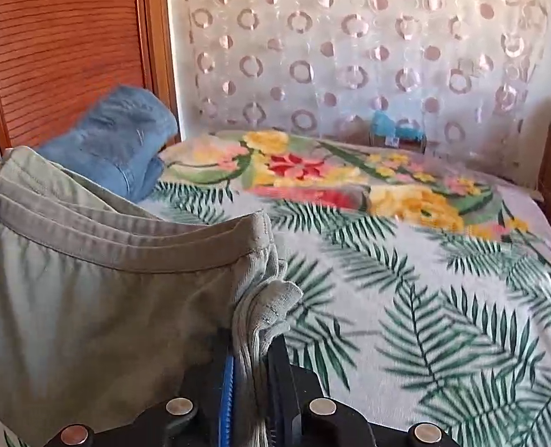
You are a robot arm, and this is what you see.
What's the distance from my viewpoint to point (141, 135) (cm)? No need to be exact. ~46 cm
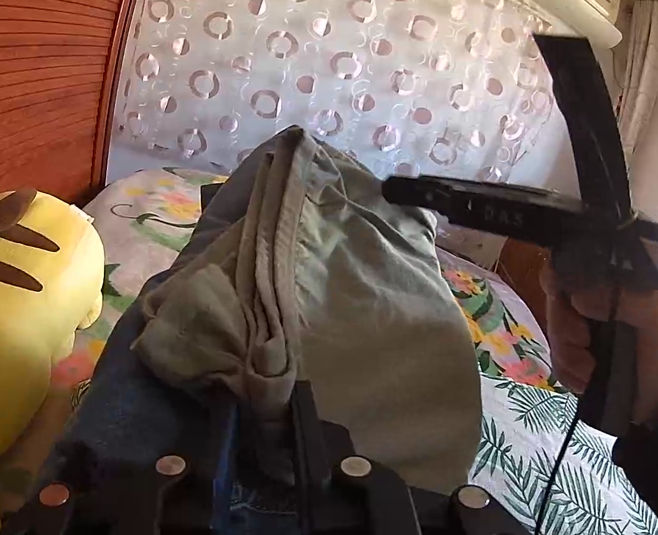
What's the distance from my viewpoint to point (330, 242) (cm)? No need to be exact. ~19 cm
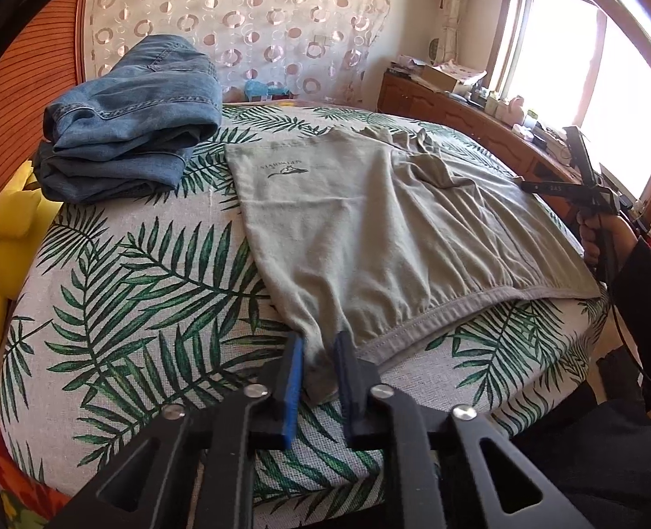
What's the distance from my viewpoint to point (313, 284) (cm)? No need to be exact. ~14 cm
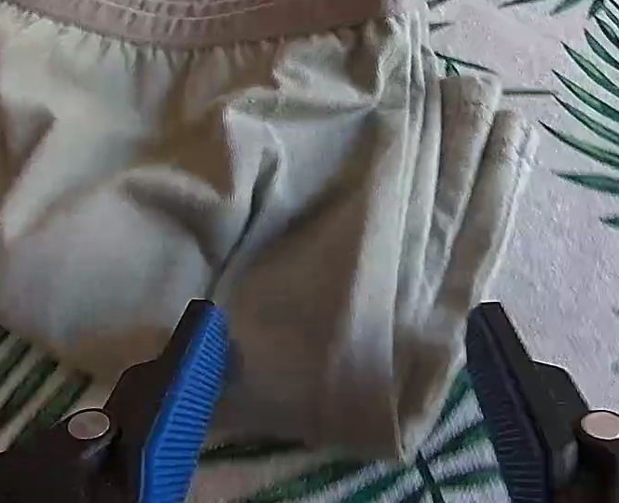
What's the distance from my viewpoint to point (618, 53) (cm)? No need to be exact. ~20 cm
